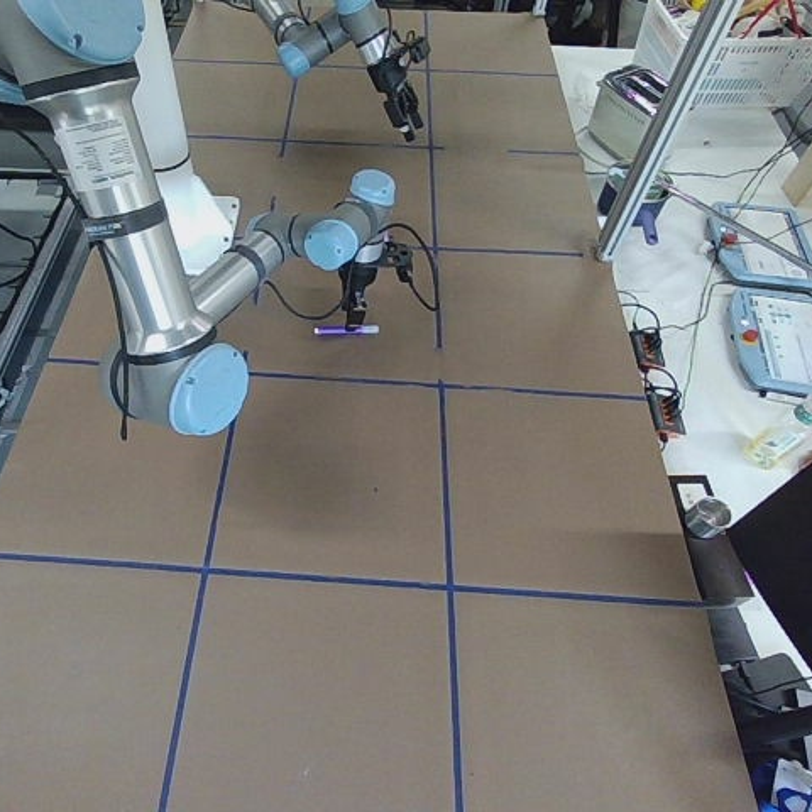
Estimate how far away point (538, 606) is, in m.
0.991
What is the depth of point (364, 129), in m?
1.754
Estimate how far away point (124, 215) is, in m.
0.660
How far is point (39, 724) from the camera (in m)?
0.895
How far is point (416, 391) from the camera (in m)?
1.233
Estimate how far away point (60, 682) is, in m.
0.928
